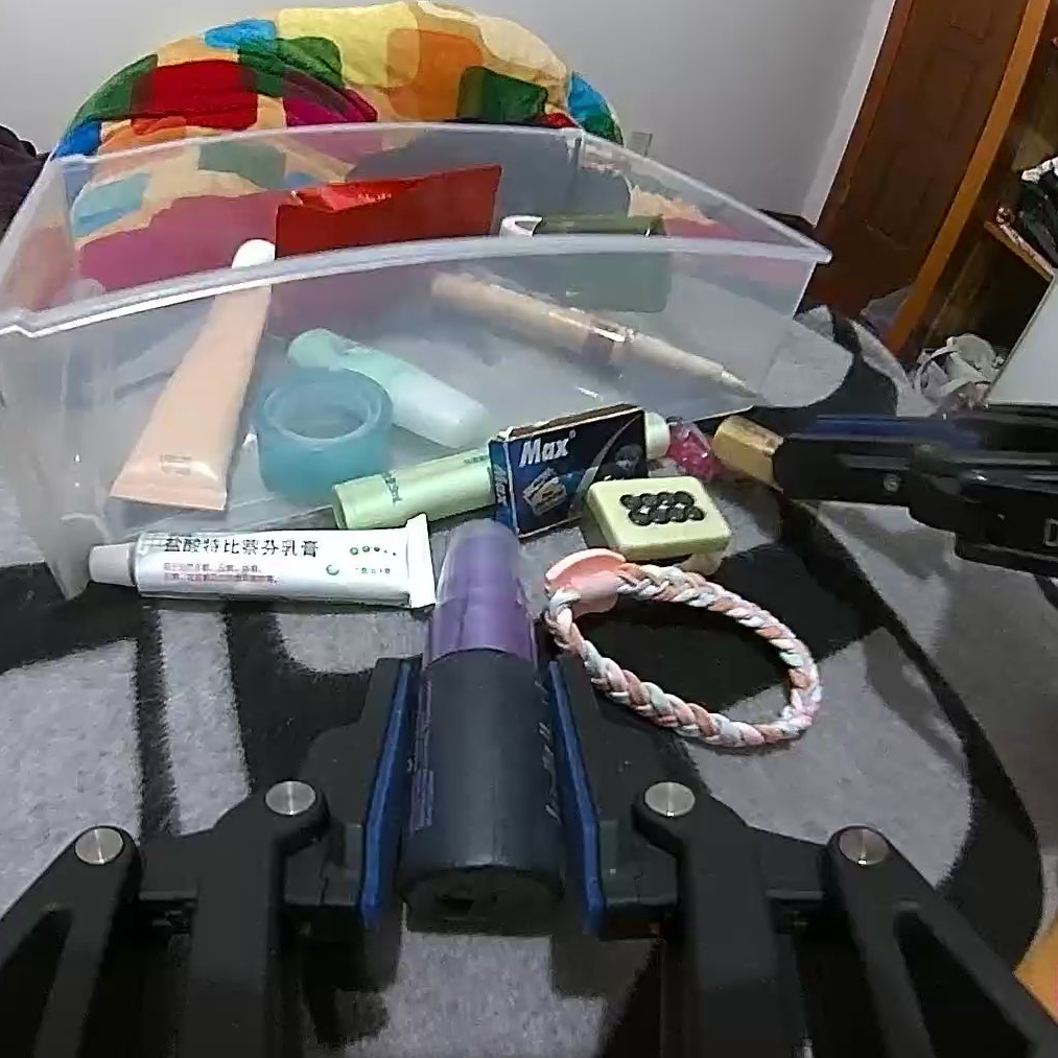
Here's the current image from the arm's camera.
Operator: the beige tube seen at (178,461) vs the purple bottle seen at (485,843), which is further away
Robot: beige tube
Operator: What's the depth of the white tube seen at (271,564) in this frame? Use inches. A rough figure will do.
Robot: 6
